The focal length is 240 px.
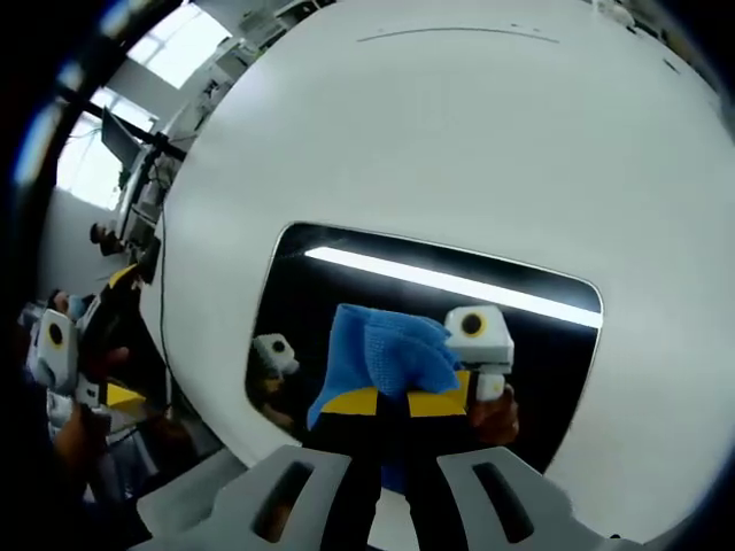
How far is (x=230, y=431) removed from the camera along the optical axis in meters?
0.180

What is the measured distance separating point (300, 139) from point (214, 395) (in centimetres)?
29.0

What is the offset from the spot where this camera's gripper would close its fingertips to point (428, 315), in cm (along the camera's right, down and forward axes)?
(1.5, -3.6, 0.4)

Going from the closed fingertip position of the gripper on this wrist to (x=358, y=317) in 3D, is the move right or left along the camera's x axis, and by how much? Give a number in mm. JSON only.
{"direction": "left", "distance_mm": 22}

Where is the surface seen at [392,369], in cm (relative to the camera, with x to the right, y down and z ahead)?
(0.4, 3.9, 10.1)

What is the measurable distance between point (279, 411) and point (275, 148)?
264 millimetres

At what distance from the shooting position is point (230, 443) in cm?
17.9

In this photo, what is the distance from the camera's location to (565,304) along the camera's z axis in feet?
0.343

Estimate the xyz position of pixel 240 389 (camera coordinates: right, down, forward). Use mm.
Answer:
(-131, 101, 180)

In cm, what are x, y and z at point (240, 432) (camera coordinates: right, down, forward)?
(-14.0, 15.0, 17.4)

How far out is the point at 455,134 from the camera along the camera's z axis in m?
0.151

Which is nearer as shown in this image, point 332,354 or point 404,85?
point 332,354

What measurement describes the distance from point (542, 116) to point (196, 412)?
1.581 ft

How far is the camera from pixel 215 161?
29.5 cm

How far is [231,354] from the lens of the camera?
191 mm

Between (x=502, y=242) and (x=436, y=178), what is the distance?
0.201 ft

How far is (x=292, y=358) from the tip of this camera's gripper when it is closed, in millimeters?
82

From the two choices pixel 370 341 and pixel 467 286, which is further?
pixel 467 286

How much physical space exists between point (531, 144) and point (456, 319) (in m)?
0.138

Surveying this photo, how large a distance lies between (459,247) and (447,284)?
23 mm

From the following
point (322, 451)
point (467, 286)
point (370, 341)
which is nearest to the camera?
point (322, 451)

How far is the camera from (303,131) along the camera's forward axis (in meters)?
0.214

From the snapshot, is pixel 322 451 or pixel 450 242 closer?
pixel 322 451

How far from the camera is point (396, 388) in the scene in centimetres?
10.0

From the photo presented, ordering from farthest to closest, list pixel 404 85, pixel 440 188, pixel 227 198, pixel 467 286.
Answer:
pixel 227 198, pixel 404 85, pixel 440 188, pixel 467 286

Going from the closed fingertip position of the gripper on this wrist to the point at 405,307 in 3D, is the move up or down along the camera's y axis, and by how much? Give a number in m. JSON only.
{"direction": "up", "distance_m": 0.040}

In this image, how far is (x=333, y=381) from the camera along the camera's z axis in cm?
11.4
